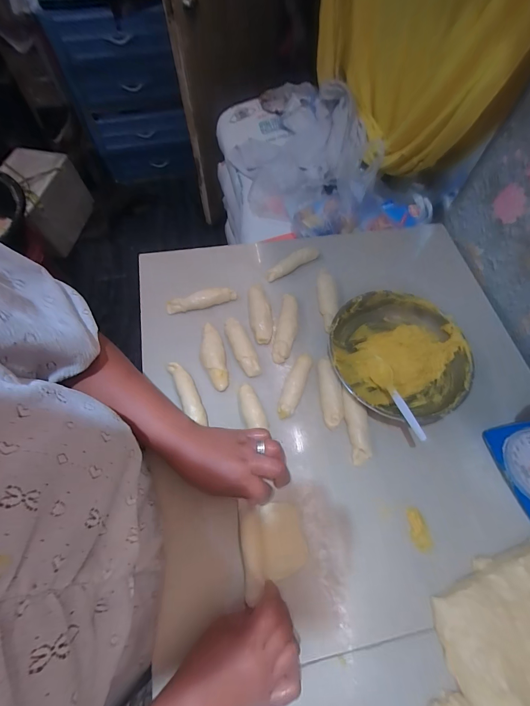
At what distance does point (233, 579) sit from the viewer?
37.8 centimetres

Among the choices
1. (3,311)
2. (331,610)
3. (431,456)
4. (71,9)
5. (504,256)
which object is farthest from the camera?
(71,9)

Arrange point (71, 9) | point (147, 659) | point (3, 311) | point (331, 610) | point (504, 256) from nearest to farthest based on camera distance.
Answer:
1. point (3, 311)
2. point (147, 659)
3. point (331, 610)
4. point (504, 256)
5. point (71, 9)

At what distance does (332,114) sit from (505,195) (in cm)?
44.9

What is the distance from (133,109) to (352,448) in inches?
79.47

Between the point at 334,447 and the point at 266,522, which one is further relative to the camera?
the point at 334,447

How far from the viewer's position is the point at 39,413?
0.240 m

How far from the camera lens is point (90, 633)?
23.1cm

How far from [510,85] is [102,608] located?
747 millimetres

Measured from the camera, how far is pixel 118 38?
1406 millimetres

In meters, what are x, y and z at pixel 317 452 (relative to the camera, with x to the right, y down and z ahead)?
(0.071, 0.136, 0.440)

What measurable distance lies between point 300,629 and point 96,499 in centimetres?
27.5

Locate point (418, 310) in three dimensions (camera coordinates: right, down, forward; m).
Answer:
(0.241, -0.067, 0.509)

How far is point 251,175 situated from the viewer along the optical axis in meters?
0.884

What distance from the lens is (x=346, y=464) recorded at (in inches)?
17.00

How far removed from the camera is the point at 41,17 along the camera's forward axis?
4.606 feet

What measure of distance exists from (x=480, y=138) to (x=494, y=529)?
596 mm

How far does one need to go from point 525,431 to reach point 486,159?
42.4 centimetres

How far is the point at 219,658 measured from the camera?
29.2 centimetres

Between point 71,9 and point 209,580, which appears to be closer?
point 209,580

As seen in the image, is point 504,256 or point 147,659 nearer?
point 147,659

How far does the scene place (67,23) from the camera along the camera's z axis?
1.365 m

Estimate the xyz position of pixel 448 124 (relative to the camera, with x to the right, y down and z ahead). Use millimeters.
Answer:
(294, -366, 519)
